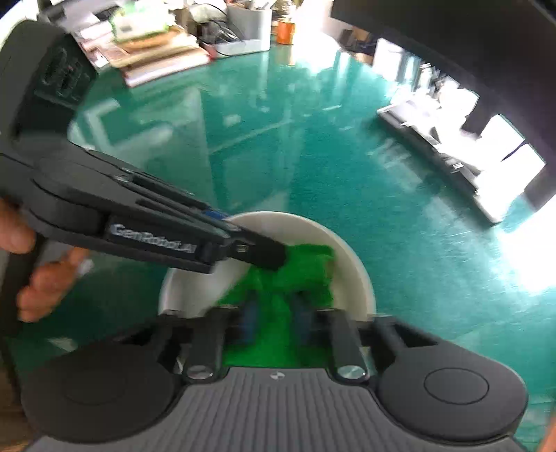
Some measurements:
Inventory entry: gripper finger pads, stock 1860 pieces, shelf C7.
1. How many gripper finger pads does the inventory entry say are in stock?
1860 pieces
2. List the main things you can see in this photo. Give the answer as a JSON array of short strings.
["black gripper fingers", "bowl", "cloth", "glossy table", "person's fingers", "small orange object"]
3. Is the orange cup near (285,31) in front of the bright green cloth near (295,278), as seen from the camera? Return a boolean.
false
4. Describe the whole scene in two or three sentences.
A black gripper is at a pale bowl with a bright green cloth in it, on a shiny green table. A person's fingers show at the left edge. Blurry items, including a small orange object, sit at the far side of the table.
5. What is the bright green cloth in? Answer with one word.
Bowl
